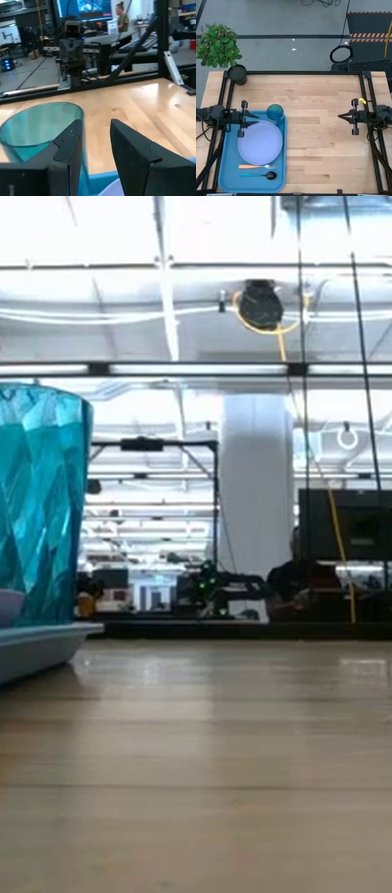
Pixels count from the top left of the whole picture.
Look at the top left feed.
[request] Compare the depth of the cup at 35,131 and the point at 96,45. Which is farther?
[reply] The point at 96,45.
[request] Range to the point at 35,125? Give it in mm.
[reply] 208 mm.
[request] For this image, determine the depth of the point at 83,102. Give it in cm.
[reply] 63.0 cm.
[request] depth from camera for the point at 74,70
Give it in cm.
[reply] 71.8 cm.
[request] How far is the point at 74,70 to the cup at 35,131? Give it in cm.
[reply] 53.3 cm.
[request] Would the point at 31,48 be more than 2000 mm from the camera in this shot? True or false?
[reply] True.
